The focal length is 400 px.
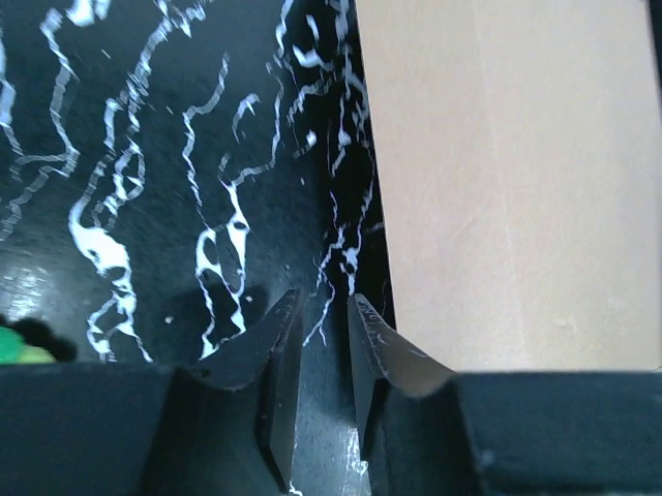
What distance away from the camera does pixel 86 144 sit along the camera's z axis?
18.0 cm

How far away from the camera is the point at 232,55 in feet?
0.699

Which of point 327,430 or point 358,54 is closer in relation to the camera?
point 327,430

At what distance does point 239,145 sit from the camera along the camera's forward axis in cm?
21.1

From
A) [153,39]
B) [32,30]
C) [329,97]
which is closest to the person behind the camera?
[32,30]

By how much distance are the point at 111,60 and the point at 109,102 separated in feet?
0.068

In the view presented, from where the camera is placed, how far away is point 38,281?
0.168m

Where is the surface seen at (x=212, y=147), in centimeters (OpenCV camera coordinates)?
(-6.1, -5.3, 20.4)

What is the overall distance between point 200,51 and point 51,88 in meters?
0.071

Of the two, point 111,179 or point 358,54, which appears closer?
point 111,179

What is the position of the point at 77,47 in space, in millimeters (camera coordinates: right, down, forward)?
(-116, -93, 182)

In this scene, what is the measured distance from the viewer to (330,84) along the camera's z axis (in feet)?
0.780

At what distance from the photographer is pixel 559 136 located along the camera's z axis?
247 millimetres

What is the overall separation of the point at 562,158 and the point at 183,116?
0.222 metres

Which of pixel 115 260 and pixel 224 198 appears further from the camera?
pixel 224 198

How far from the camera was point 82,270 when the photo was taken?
0.175m

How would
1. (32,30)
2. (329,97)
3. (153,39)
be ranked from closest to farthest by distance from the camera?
(32,30) < (153,39) < (329,97)

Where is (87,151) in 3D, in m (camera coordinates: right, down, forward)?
(-0.110, -0.045, 0.180)

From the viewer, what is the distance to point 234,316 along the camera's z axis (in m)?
0.202

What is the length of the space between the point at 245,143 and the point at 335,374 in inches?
5.29

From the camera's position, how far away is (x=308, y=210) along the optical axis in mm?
225

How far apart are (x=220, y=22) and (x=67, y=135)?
98 mm
